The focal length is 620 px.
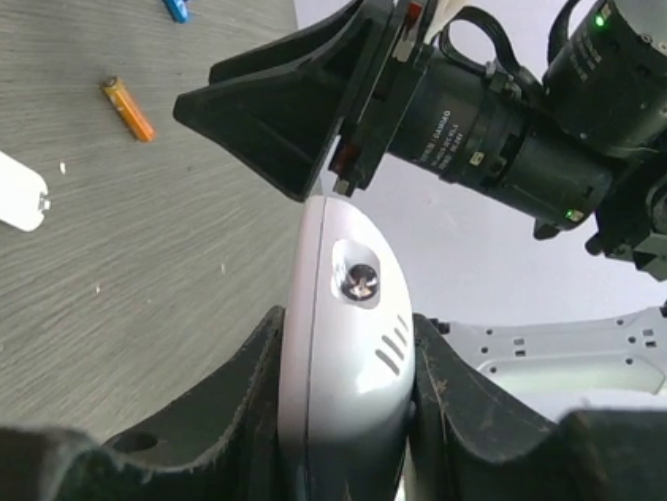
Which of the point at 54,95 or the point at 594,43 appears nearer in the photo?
the point at 594,43

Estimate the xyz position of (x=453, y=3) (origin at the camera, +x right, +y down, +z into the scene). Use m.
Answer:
(0.050, -0.101, 0.252)

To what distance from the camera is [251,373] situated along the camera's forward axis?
100 mm

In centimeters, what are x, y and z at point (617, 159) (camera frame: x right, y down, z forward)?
(13.0, -4.2, 27.8)

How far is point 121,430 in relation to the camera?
0.325 m

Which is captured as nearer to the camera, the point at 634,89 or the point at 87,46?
the point at 634,89

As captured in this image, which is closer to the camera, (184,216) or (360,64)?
(360,64)

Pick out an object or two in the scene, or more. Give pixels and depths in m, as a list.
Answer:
- remote [347, 335]: 0.093 m

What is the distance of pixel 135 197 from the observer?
1.180 ft

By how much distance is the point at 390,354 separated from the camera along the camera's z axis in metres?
0.096

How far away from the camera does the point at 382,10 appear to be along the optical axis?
24.4cm

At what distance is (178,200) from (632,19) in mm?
289

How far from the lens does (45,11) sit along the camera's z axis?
29.7 cm

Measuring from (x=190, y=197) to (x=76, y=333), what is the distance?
15.4 cm

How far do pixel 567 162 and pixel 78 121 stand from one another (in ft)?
0.784

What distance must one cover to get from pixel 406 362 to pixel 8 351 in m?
0.213

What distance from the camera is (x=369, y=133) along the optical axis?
0.913 ft

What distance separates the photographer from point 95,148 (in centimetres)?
32.6
